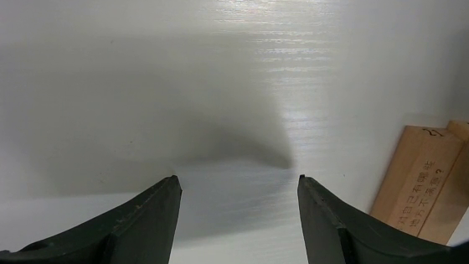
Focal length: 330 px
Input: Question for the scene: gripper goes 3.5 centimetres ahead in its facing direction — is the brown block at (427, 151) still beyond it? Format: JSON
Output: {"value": false}
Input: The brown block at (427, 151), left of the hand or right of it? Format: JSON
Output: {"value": "right"}
